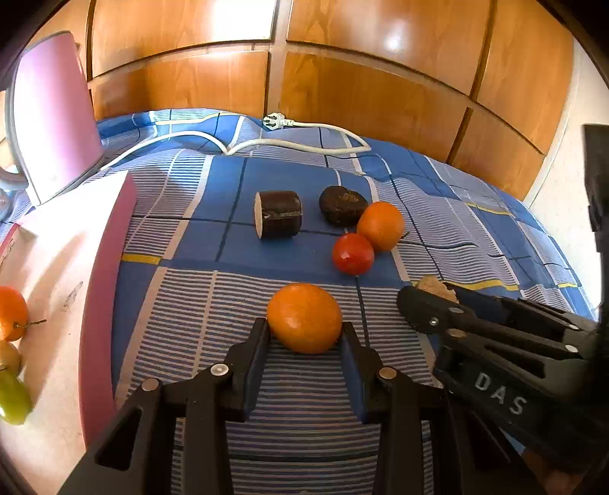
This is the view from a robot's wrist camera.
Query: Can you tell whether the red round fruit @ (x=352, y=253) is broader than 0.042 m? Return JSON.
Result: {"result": false}
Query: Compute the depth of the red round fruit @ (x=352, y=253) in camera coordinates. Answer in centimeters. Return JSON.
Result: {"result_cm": 14.4}
